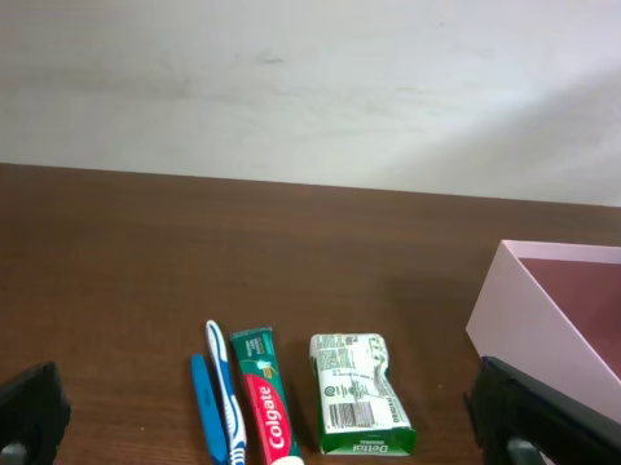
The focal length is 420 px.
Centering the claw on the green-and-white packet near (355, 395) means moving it five centimetres to the right and thirteen centimetres down.
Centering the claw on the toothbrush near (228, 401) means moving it three centimetres to the left and fifteen centimetres down.
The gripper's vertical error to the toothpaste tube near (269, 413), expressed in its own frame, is fifteen centimetres down.
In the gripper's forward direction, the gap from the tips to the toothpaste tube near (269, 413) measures twelve centimetres.
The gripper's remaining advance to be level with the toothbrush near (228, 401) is thirteen centimetres.
